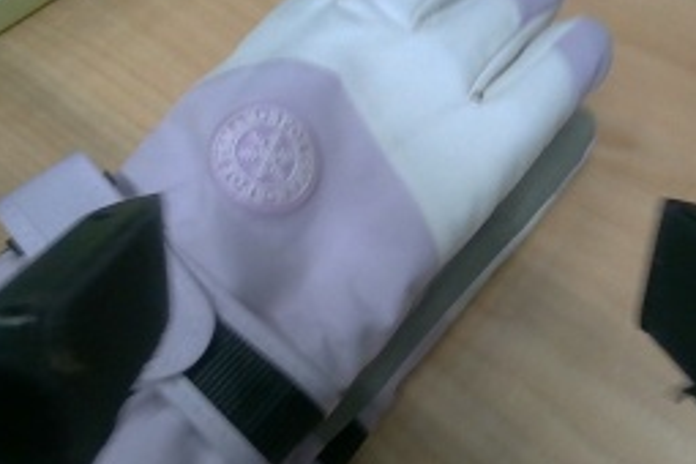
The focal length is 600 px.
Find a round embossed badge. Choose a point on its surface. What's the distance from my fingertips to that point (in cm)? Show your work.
Where the fingertips would meet: pixel (392, 236), depth ~ 11.2 cm
Round embossed badge: pixel (266, 156), depth ~ 15.1 cm
Ahead = object depth - fingertip depth = 15.1 - 11.2 = 3.9 cm
Right of the fingertips ~ -2.9 cm
Down from the fingertips ~ -1.8 cm
Total distance = sqrt(ahead**2 + right**2 + down**2) = sqrt(3.9**2 + (-2.9)**2 + (-1.8)**2) = 5.2 cm
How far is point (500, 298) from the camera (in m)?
0.206
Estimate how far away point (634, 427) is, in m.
0.181
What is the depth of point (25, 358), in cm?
6.1
